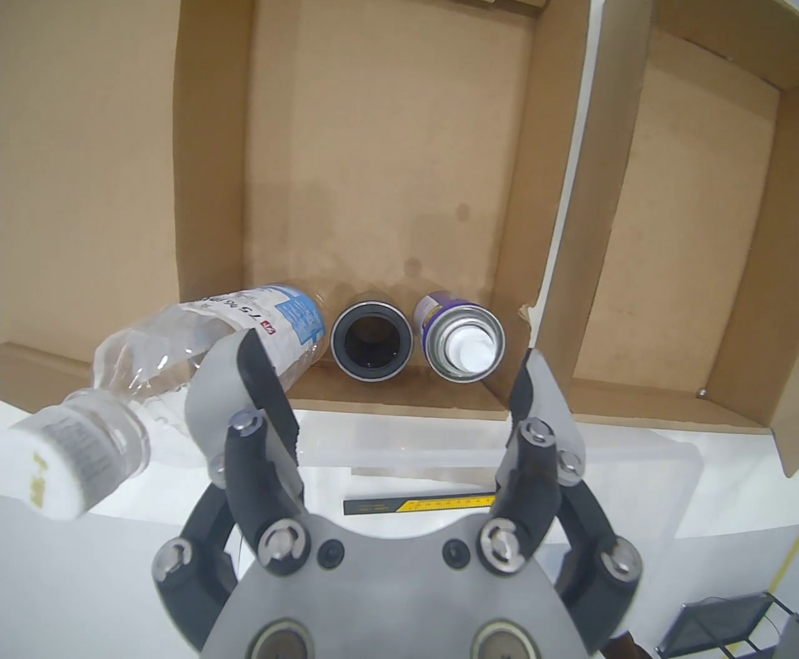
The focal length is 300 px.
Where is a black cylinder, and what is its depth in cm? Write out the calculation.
Location: (371, 340)
Edge pixels: (330, 341), (413, 341)
Size in the image = 413 - 330 = 83 px
True size ~ 5.0 cm
Distance = focal length * true size / size in the image = 300 * 5.0 / 83 = 18.1 cm
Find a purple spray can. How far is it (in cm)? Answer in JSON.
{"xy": [465, 344], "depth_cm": 14.8}
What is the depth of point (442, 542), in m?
0.061
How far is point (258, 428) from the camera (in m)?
0.085
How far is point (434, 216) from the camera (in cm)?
23.1
